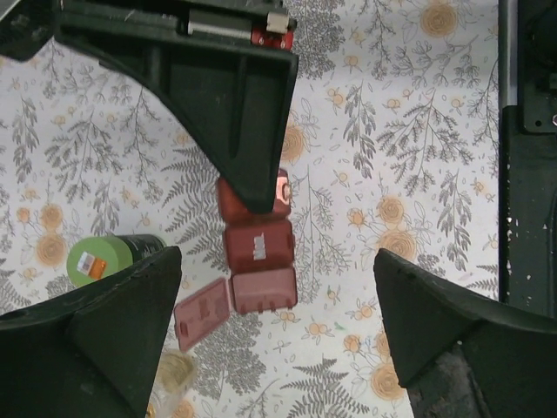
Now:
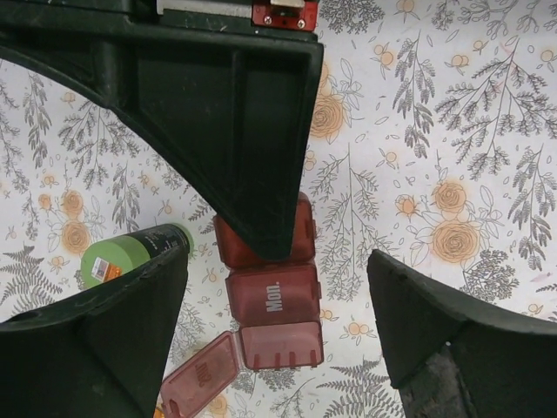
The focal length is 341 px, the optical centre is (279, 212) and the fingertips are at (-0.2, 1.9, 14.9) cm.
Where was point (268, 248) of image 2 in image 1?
[256, 202]
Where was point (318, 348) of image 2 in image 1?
[293, 299]
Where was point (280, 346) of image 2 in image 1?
[262, 297]
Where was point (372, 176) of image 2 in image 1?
[327, 193]
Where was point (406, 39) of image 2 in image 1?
[352, 85]
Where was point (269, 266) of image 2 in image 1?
[256, 222]
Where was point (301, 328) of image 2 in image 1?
[279, 277]
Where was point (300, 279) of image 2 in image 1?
[279, 231]
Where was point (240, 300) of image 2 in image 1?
[233, 249]
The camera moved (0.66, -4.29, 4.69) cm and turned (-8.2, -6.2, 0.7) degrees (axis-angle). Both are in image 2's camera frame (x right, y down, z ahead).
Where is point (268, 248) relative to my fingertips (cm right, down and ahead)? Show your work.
Same point in image 1: (256, 202)
Lens distortion: small
Without the rotation = (256, 202) rotated by (8.2, 6.2, -0.7) degrees = (293, 153)
Disparity in y = 153 − 248 = -95 px
Pixels from centre = 153 − 212 = -59 px
Depth = (focal length × move down − pixels from centre × move ahead) ÷ disparity = (341 × (-4.29) − (-59) × 4.69) ÷ (-95) = (-1462.89 − (-276.71)) ÷ (-95) = -1186.18 ÷ (-95) = 12.5 cm
Right of the camera = (x − centre x) × depth ÷ focal length = (268 − 279) × 12.5 ÷ 341 = -0.4 cm
Down from the camera = (y − centre y) × depth ÷ focal length = (248 − 212) × 12.5 ÷ 341 = 1.3 cm
From the fingertips = (right, down, depth) − fingertips = (-0.4, 1.3, 12.5) − (-0.2, 1.9, 14.9) = (-0.2, -0.6, -2.4) cm
Between the fingers? no
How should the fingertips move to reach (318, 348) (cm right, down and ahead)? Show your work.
Same point in image 1: (293, 299)
Lens distortion: small
Without the rotation = (293, 299) rotated by (8.2, 6.2, -0.7) degrees = (330, 249)
Disparity in y = 249 − 348 = -99 px
Pixels from centre = 249 − 212 = 37 px
Depth = (focal length × move down − pixels from centre × move ahead) ÷ disparity = (341 × (-4.29) − 37 × 4.69) ÷ (-99) = (-1462.89 − 173.53) ÷ (-99) = -1636.42 ÷ (-99) = 16.5 cm
Right of the camera = (x − centre x) × depth ÷ focal length = (318 − 279) × 16.5 ÷ 341 = 1.9 cm
Down from the camera = (y − centre y) × depth ÷ focal length = (348 − 212) × 16.5 ÷ 341 = 6.6 cm
From the fingertips = (right, down, depth) − fingertips = (1.9, 6.6, 16.5) − (-0.2, 1.9, 14.9) = (2.1, 4.7, 1.6) cm
Between the fingers? no
